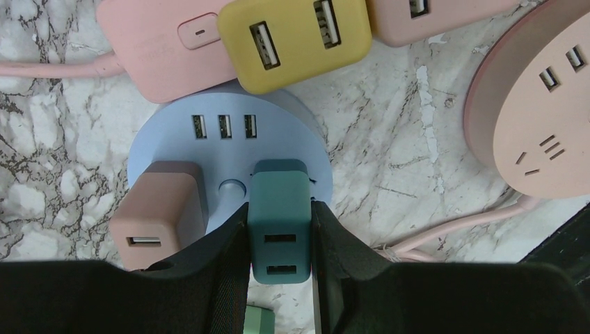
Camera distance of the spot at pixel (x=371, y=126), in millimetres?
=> Maybe 176 millimetres.
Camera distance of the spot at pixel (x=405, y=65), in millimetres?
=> Maybe 159 millimetres.
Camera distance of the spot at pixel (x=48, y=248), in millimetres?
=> Maybe 215 millimetres.
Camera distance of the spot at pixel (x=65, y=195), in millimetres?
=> Maybe 192 millimetres.
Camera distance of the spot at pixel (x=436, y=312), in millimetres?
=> Maybe 31 millimetres.
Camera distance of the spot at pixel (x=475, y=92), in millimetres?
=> Maybe 159 millimetres.
